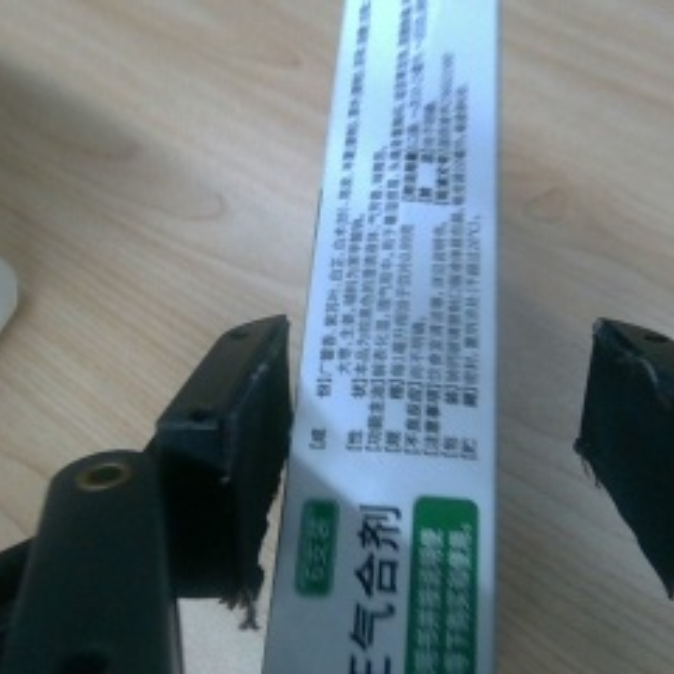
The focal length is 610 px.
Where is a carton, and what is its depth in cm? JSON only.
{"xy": [402, 324], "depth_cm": 8.4}
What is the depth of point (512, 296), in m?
0.186
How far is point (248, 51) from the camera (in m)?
0.225
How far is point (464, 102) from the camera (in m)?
0.096
